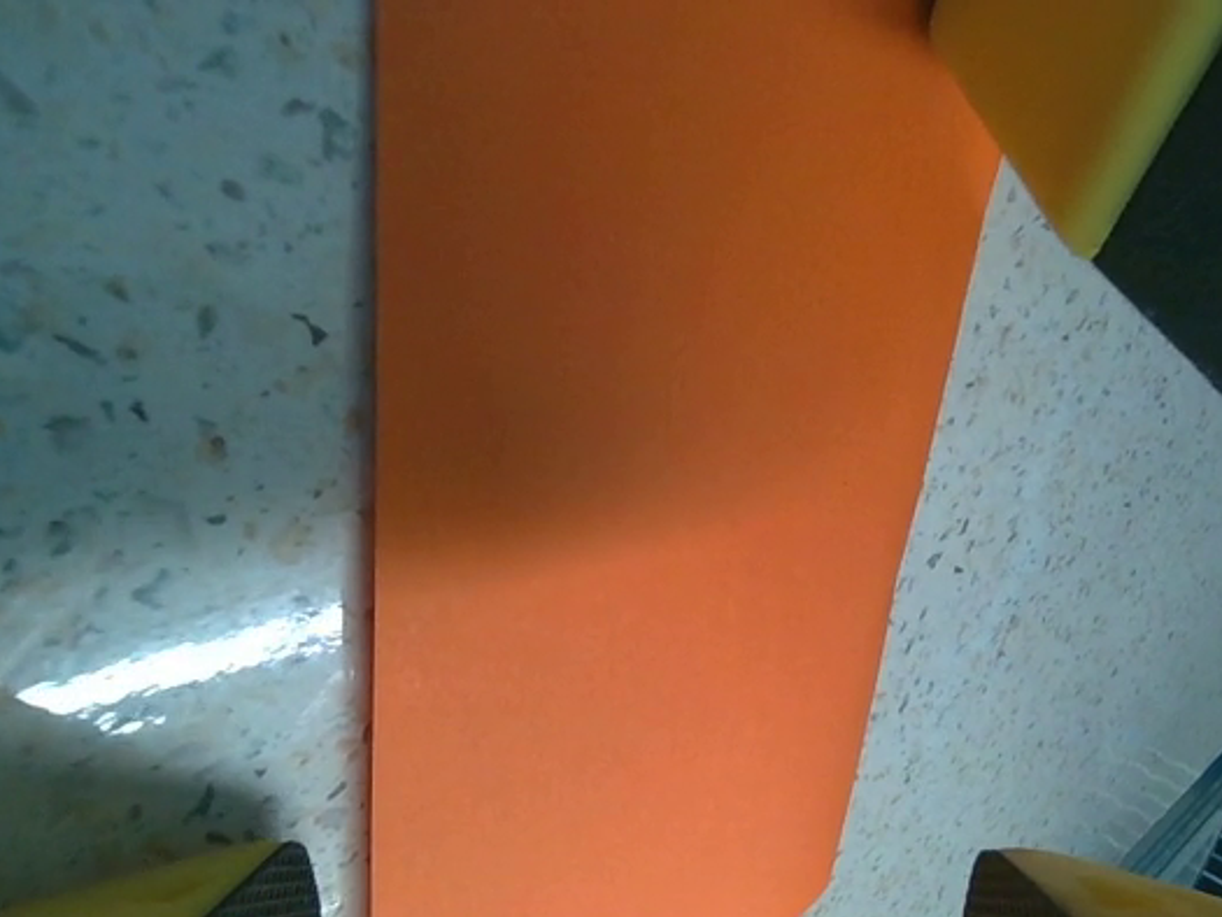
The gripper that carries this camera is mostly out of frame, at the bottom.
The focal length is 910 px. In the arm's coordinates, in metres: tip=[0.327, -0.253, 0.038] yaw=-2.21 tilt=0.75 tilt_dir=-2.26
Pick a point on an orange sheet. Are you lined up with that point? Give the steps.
Orange sheet: at (680, 226)
Where the gripper would land if it went straight down: (492, 763)
Error right in the image ≈ 0.028 m
Error up in the image ≈ 0.059 m
Image right, in the arm's axes = (cos(yaw), sin(yaw)) = (cos(-2.21), sin(-2.21)) = (-0.597, -0.803)
Image up, in the arm's axes = (-sin(yaw), cos(yaw)) = (0.803, -0.597)
Move = error right × image right + error up × image up = 0.028 × (-0.597, -0.803) + 0.059 × (0.803, -0.597) = (0.031, -0.058) m
New position = tip + move = (0.327, -0.253) + (0.031, -0.058) = (0.358, -0.311) m
Length of the move = √(0.031² + (-0.058)²) = 0.066 m
Lined up (within 0.02 m)? 0.066 ≥ 0.02, so no
